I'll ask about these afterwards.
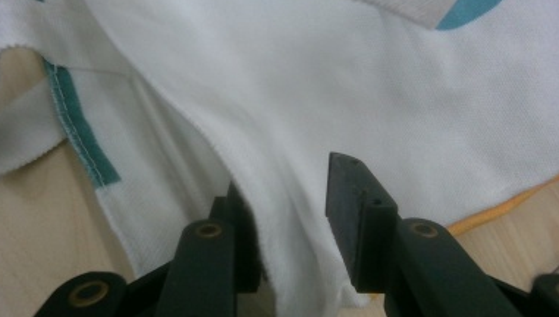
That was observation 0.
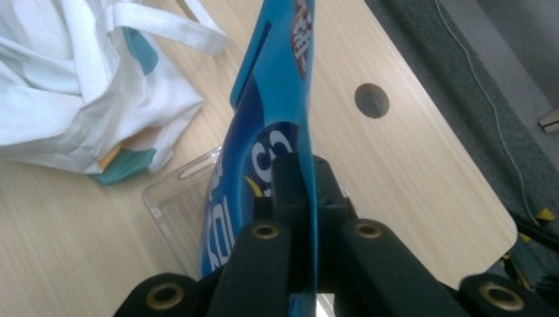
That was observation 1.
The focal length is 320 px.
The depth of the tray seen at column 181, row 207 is 321 mm.
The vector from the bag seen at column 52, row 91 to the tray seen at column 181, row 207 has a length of 165 mm.
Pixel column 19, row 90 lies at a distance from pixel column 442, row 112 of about 1338 mm.
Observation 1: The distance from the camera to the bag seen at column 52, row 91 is 292 mm.
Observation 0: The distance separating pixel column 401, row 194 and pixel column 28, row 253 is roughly 137 mm.
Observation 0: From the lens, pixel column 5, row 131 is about 89 mm away.
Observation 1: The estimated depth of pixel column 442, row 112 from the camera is 1282 mm.
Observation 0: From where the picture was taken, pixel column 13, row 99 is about 91 mm away.
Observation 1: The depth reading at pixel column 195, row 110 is 341 mm.
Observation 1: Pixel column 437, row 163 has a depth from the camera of 420 mm.
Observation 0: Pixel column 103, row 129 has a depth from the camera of 96 mm.
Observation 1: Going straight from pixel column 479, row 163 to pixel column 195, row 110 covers 1267 mm.
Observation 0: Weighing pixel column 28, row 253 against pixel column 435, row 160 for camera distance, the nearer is pixel column 28, row 253.
